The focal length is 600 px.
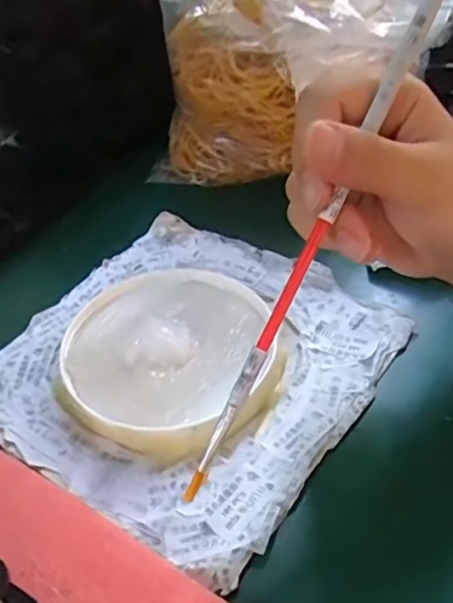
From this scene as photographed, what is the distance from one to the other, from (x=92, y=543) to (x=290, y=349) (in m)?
0.153

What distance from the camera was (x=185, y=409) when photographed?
313 mm

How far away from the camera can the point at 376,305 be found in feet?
1.208

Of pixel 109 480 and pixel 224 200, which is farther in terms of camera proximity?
pixel 224 200

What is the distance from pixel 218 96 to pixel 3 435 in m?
0.262

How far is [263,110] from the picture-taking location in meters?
0.427

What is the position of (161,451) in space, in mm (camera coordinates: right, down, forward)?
(-33, 75, 299)

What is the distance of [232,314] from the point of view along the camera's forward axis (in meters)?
0.357

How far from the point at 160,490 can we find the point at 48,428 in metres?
0.075

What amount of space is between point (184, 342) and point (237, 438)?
2.60 inches

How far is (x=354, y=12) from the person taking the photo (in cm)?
38.1

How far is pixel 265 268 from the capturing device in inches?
15.78

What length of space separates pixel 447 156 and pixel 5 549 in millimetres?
248

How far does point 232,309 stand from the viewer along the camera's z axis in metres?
0.359

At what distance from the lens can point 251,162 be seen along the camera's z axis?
1.514 feet

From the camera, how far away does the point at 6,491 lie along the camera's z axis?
0.286 metres

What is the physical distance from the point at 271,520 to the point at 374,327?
13.8cm

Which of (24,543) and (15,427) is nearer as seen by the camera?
(24,543)

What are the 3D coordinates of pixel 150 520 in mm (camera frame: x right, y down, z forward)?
(-36, 103, 278)

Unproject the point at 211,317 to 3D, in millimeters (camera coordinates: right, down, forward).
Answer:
(-9, 10, 358)

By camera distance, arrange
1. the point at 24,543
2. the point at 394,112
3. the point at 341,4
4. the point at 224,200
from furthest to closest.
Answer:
the point at 224,200 → the point at 341,4 → the point at 24,543 → the point at 394,112

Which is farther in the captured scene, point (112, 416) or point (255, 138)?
point (255, 138)

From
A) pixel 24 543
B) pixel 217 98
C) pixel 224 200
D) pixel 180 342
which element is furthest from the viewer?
pixel 224 200
